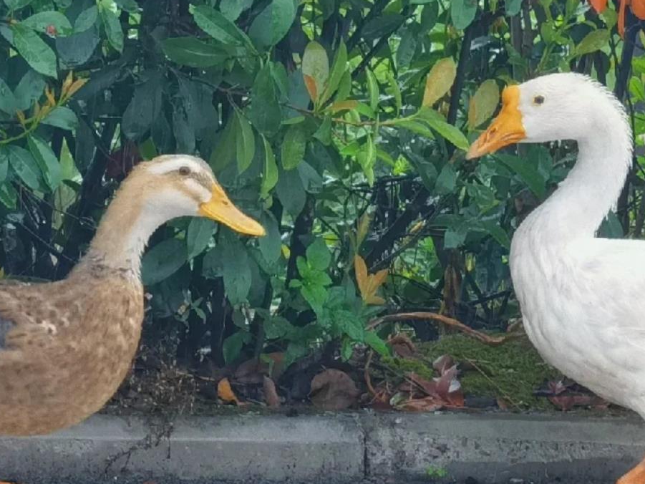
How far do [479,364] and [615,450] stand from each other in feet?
2.46

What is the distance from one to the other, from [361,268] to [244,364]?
0.54 m

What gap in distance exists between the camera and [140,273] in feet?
16.8

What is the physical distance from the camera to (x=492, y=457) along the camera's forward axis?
5.21 meters

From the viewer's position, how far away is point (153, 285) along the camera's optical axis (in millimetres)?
5482

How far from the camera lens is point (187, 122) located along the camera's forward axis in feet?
16.6

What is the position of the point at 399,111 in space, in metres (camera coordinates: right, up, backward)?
(0.23, 0.39, -5.00)

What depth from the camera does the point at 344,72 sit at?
4782mm

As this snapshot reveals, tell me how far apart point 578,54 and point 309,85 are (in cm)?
123

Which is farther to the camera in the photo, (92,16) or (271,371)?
(271,371)

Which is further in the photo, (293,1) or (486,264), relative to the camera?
(486,264)

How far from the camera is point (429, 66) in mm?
5547

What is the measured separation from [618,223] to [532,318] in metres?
0.91

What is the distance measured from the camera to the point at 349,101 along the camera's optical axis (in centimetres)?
477

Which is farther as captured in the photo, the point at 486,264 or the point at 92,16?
the point at 486,264

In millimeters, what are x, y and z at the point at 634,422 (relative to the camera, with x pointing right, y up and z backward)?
(1002, -578, -5324)

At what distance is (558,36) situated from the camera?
5.54 m

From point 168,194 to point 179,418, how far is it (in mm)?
856

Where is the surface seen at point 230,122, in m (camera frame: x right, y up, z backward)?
(-0.27, 0.35, -4.91)

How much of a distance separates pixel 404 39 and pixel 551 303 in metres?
0.98

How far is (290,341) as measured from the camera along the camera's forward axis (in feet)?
18.1
